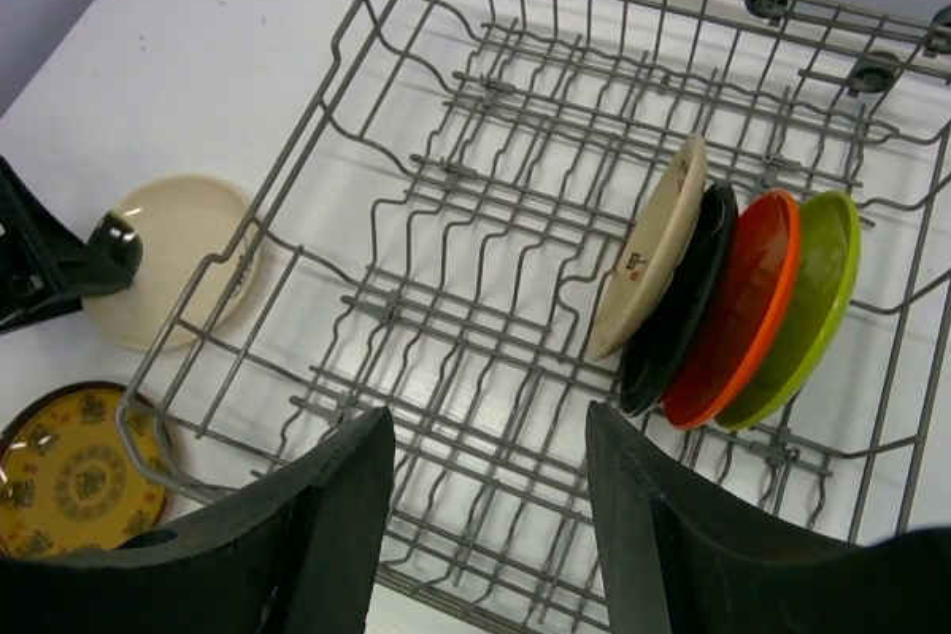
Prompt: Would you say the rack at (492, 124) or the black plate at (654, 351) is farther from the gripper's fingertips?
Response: the rack

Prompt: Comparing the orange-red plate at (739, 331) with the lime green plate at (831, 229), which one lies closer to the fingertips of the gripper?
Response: the orange-red plate

